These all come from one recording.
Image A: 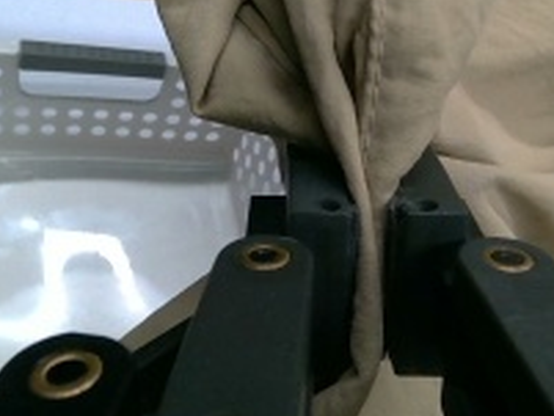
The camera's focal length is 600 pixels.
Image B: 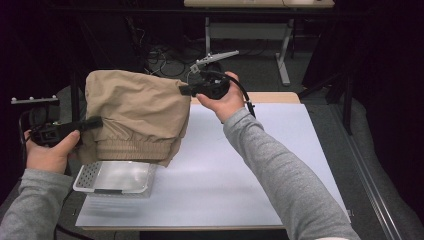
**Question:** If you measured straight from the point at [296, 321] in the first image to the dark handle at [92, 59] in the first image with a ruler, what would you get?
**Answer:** 0.303m.

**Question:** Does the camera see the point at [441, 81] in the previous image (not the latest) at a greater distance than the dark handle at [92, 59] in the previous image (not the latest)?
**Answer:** No.

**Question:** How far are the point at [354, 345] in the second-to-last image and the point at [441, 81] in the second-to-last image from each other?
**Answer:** 0.043m.

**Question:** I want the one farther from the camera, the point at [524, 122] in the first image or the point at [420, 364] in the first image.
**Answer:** The point at [524, 122] in the first image.

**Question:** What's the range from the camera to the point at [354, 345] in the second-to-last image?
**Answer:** 0.093m.

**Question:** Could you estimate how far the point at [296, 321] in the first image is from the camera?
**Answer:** 0.065m.

